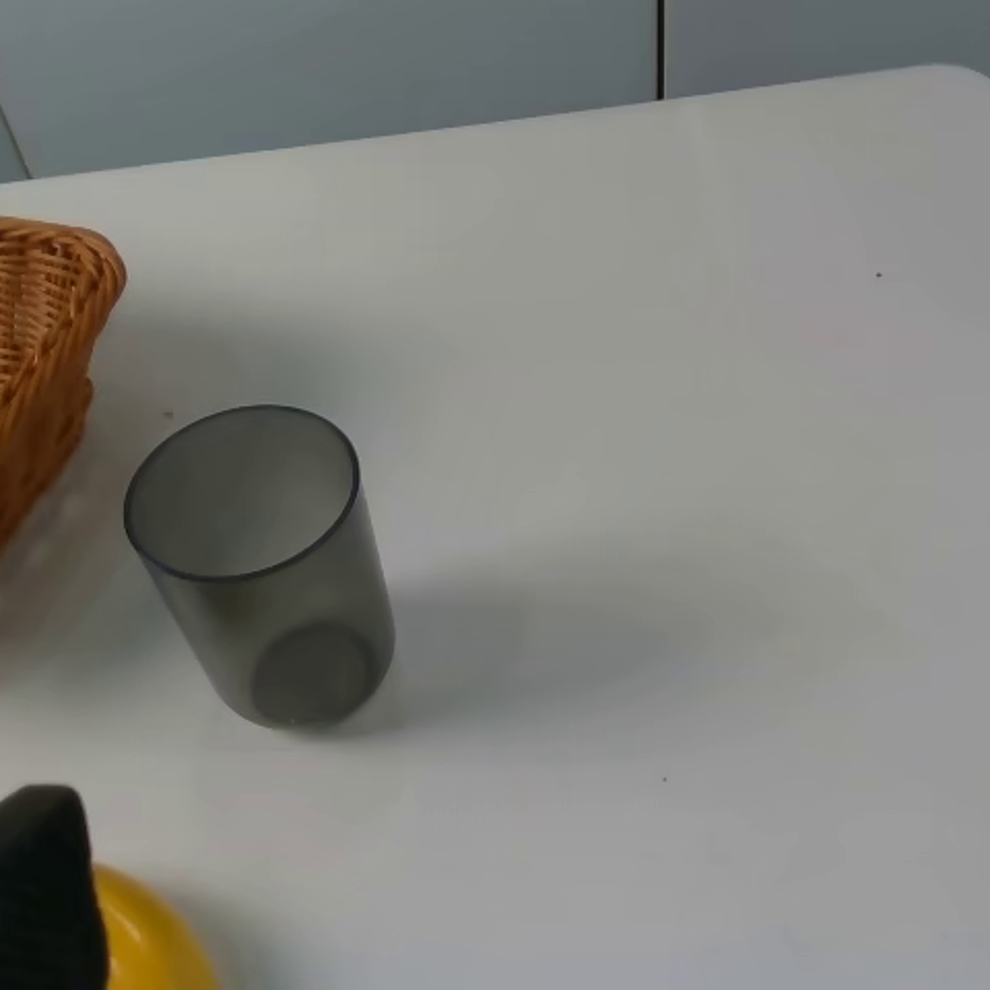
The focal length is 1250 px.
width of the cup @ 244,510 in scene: 6.4 cm.
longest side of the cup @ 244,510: 10.3 cm.
